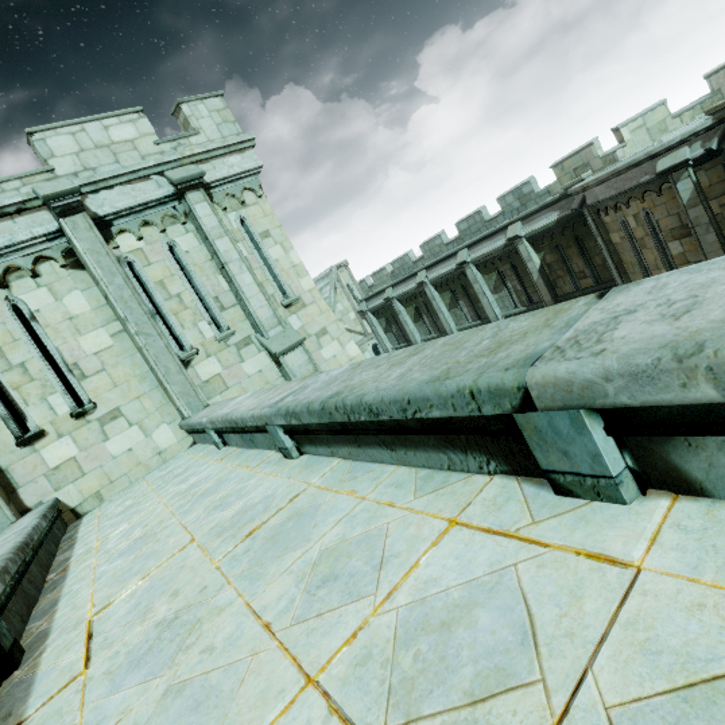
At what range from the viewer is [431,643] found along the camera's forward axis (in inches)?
58.4

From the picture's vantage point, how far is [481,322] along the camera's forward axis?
25.7 metres

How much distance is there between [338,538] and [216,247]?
905 cm

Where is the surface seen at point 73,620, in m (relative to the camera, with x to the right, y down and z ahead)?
(-2.27, 2.03, 3.43)

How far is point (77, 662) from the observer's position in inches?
106

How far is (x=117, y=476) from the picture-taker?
866cm

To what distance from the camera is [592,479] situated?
1606mm

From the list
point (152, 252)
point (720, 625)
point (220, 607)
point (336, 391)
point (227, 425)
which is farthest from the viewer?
point (152, 252)

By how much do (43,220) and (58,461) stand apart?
4.75 m

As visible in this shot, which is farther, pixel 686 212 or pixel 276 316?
pixel 686 212

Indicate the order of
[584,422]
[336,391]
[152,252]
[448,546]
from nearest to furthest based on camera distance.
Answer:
1. [584,422]
2. [448,546]
3. [336,391]
4. [152,252]

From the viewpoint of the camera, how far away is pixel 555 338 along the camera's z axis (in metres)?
1.76

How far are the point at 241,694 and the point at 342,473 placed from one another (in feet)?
5.53

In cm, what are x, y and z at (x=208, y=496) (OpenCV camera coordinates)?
(-169, 146, 475)

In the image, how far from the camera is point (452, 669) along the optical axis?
1.36 m

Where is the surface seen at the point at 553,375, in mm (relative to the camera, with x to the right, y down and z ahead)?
(659, 43, 1496)

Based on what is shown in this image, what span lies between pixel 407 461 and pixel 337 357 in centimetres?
880

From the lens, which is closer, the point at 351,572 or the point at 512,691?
the point at 512,691

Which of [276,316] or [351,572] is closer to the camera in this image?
[351,572]

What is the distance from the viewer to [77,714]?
86.2 inches

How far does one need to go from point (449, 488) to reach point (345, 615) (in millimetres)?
813

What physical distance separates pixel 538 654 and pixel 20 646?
13.1 feet

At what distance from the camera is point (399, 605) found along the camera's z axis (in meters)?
1.72
